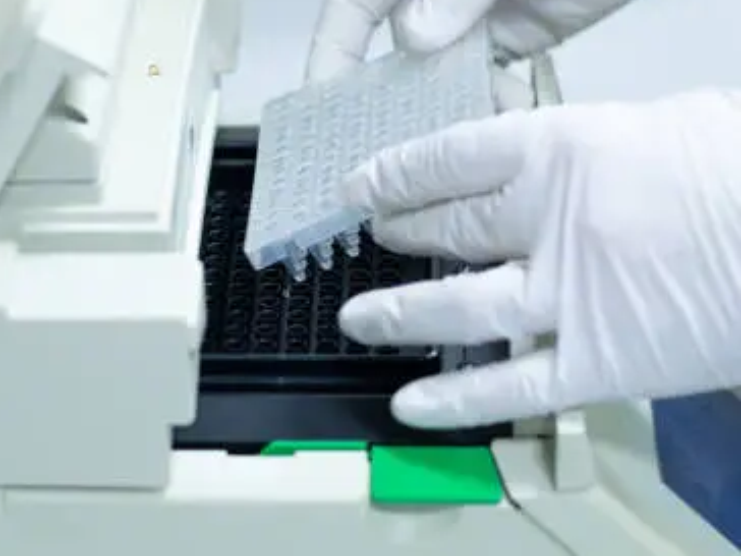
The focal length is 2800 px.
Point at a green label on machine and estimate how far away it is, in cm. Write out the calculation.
Position in the image: (434, 475)
Edges: (369, 473), (501, 481)
Span in the image = √((501 − 369)² + (481 − 473)²) = 132 px
Real span ≈ 4.8 cm
Depth = focal length × real span ÷ span in the image = 2800 × 4.8 ÷ 132 = 101.8 cm
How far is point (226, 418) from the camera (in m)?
1.05
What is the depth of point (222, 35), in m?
1.19
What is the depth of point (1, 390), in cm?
99.7
